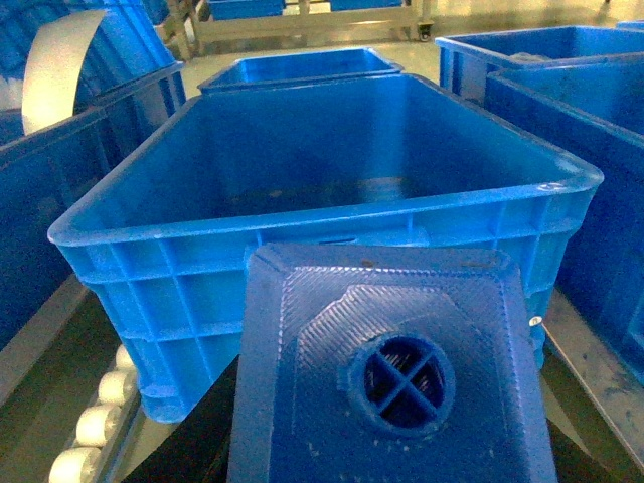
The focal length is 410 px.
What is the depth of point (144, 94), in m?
0.747
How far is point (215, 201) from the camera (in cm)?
57.6
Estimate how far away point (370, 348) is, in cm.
6.1
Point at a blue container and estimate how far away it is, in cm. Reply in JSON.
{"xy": [322, 216], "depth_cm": 21.0}
